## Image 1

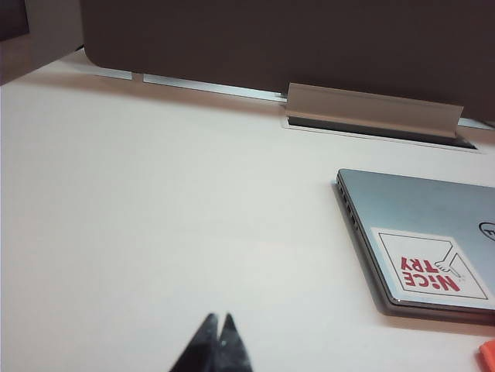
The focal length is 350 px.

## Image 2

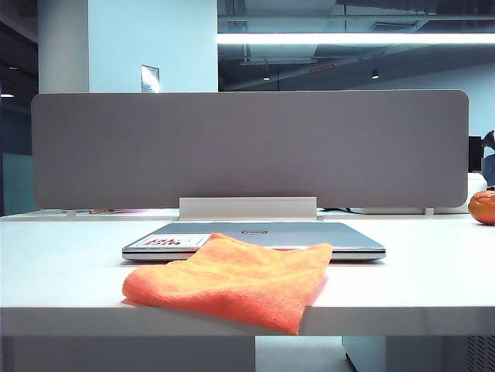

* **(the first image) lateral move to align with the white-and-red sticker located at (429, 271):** 17cm to the right
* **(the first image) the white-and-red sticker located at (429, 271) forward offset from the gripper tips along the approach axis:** 19cm
